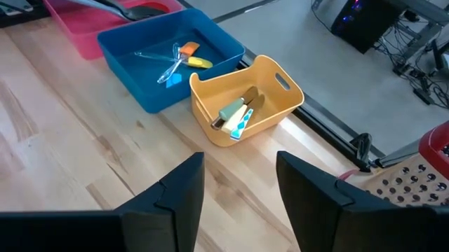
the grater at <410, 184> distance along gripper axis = 146 mm.
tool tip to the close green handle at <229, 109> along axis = 257 mm.
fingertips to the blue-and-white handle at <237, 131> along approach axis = 216 mm.
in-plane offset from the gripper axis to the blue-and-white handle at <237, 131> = 10 mm right; 74 mm down.
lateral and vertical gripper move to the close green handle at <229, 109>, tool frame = 1 mm left; 52 mm down.
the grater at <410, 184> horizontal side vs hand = Right.
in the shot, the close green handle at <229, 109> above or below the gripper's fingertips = Above.
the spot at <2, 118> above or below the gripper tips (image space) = Above.
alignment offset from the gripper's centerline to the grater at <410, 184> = 226 mm right; 117 mm down.
